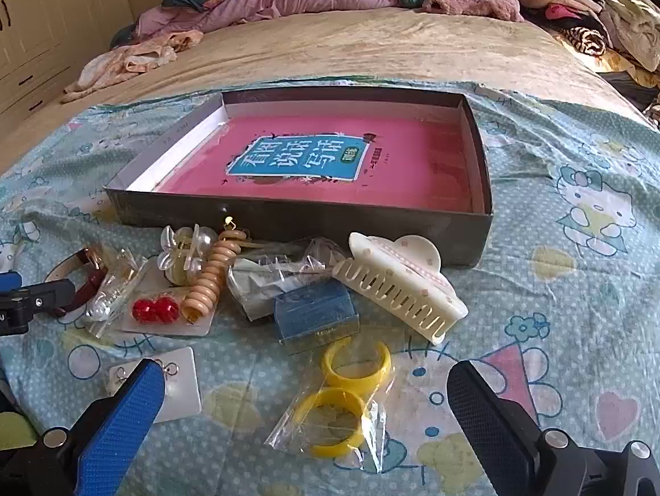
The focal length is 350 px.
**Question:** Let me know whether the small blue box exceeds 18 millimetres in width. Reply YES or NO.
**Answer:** YES

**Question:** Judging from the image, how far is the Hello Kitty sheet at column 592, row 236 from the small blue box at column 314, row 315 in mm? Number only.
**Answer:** 220

